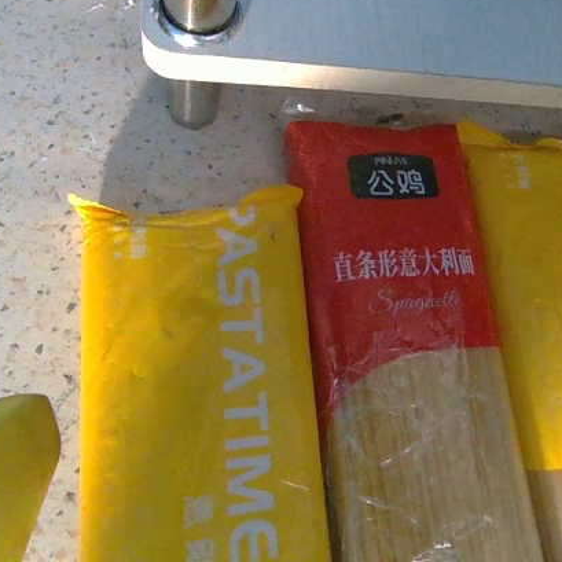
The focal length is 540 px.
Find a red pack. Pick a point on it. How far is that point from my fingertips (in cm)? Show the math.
Where the fingertips would meet: pixel (319, 427), depth ≈ 9.3 cm
Red pack: pixel (401, 301), depth ≈ 21.0 cm
Ahead = object depth - fingertip depth = 21.0 - 9.3 = 11.7 cm
Right of the fingertips ≈ 3.4 cm
Down from the fingertips ≈ -0.7 cm
Distance = √(ahead² + right² + down²) = √(11.7² + 3.4² + (-0.7)²) = 12.2 cm
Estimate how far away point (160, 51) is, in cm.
18.4
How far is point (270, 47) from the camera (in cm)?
19.3
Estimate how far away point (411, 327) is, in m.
0.21
